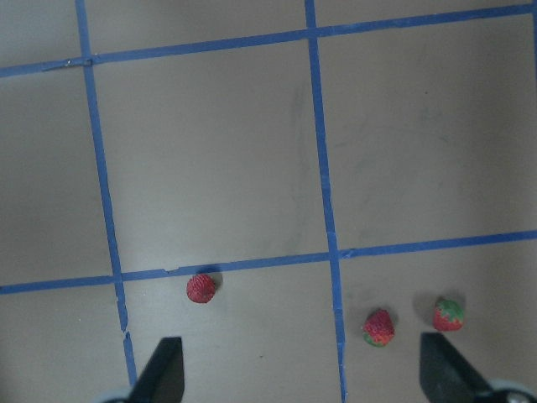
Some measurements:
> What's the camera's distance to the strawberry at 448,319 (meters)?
roughly 0.411 meters
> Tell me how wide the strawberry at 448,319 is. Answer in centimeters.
roughly 2.8 centimeters
